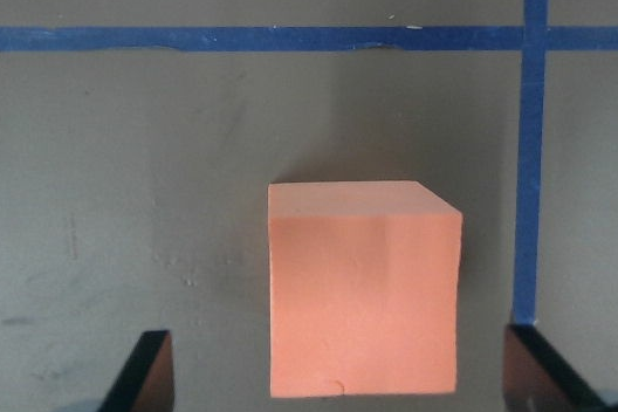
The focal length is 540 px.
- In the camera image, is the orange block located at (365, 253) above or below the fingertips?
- Above.
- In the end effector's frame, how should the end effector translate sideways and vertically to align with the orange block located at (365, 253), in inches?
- Right 0.4 in, then up 0.9 in.
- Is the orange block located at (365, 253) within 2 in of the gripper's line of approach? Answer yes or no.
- yes
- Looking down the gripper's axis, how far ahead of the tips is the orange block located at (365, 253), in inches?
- 0.5 in.
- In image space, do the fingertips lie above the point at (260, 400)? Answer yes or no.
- Yes.
